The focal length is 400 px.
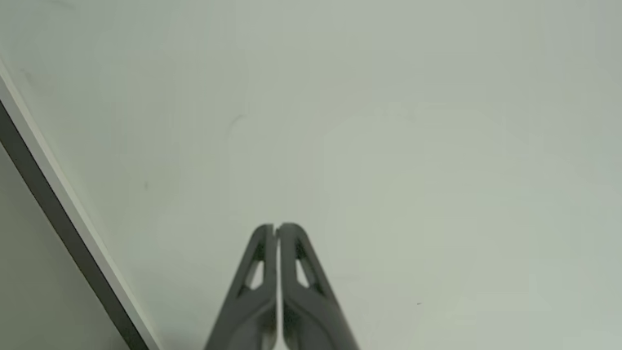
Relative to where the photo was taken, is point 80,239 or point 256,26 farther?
point 80,239

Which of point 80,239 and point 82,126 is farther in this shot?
point 80,239

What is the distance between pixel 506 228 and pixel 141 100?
59.1 cm

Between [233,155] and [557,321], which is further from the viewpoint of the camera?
[557,321]

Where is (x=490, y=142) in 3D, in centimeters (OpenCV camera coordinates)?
(25.0, -4.5, 59.0)

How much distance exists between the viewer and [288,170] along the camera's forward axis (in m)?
0.608

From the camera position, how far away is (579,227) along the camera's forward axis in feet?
2.144

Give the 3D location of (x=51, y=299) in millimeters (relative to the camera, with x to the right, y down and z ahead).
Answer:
(-438, 209, 612)

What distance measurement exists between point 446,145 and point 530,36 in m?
0.165

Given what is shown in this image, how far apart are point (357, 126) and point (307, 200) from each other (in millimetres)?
141

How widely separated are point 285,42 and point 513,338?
2.235ft

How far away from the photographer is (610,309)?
730mm

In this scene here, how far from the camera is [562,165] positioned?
1.991ft

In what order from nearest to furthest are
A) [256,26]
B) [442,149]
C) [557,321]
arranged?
[256,26], [442,149], [557,321]

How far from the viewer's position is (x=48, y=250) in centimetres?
63.0

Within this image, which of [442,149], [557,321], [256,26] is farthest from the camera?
[557,321]

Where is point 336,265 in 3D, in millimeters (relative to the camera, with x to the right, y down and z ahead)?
(43, 158, 692)

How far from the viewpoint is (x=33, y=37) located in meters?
0.513

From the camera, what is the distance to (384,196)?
2.069 feet

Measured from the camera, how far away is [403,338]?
30.54 inches

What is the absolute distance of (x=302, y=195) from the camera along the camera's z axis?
2.063ft

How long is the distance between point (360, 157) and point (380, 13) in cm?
19.3

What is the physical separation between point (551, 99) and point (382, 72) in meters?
0.228
